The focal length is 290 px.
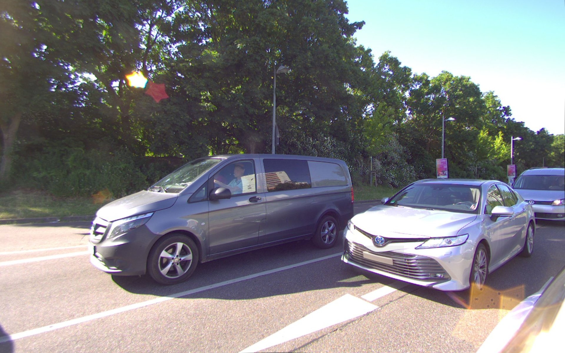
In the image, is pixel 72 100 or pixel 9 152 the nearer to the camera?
pixel 9 152

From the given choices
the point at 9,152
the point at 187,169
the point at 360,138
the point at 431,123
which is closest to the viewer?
the point at 187,169

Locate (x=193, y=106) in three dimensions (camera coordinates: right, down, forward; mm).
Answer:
(-3853, -2896, 13206)

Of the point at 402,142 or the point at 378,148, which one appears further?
the point at 402,142

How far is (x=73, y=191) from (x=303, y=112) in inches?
418

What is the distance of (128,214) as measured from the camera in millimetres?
3787

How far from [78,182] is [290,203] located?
10433mm

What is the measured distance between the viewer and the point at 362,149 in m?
25.2

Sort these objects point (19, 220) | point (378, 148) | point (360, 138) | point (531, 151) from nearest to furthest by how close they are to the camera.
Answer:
1. point (19, 220)
2. point (378, 148)
3. point (360, 138)
4. point (531, 151)

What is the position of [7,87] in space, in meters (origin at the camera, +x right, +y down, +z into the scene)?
(-8.55, -2.61, 9.22)

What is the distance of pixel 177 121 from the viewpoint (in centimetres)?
1205

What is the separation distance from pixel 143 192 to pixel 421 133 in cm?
2980

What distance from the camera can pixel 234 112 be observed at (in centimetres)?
1348

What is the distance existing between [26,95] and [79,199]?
12.6 feet

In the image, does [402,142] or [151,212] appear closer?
[151,212]

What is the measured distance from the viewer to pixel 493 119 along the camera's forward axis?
48580mm

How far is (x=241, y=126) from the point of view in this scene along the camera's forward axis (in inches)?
548

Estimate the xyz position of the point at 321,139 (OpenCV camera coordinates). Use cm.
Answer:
(315, -237, 2138)

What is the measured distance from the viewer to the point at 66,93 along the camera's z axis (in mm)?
13547

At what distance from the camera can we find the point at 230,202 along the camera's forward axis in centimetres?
453

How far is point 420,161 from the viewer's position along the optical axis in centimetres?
2932

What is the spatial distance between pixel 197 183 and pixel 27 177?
11148 mm

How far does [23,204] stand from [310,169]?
10.5m
